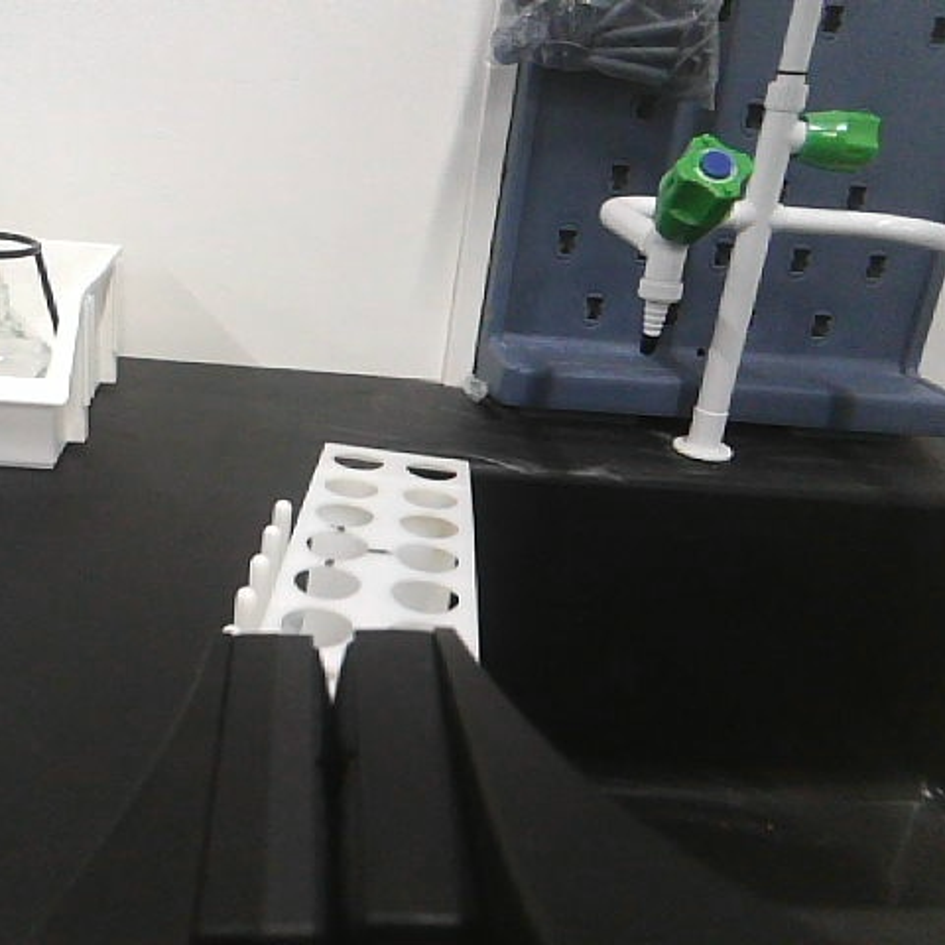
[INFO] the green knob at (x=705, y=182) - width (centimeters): 4
